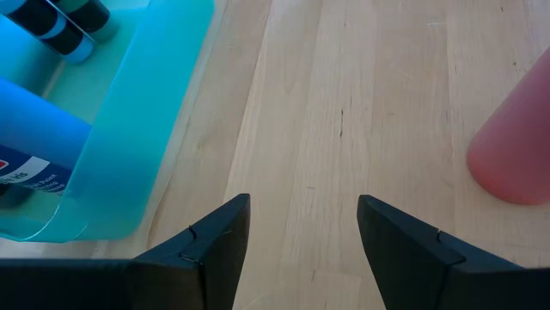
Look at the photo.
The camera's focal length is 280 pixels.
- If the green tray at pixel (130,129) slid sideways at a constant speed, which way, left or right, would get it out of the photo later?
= right
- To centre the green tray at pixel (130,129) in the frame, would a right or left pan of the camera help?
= left
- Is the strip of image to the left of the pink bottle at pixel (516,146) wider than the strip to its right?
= yes
